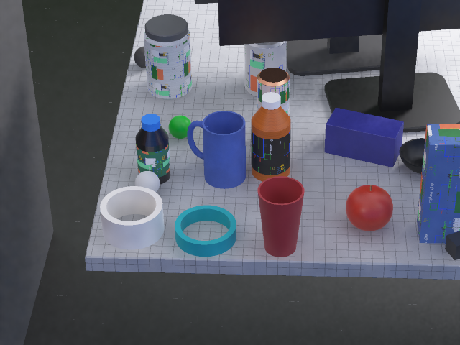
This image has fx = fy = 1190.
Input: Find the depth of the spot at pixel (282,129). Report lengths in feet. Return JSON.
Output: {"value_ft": 6}
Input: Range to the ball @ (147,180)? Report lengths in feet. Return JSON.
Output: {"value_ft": 6}
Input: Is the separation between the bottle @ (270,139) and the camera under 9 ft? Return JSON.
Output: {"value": true}
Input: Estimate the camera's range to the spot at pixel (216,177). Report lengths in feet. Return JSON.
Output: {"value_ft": 6}
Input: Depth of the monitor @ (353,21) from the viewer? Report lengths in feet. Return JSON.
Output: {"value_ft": 7}
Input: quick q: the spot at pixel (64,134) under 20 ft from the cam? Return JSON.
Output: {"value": true}
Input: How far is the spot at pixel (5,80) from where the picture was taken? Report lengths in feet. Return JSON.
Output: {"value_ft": 8}
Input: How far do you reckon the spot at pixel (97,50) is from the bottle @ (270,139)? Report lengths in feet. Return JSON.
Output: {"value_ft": 6}
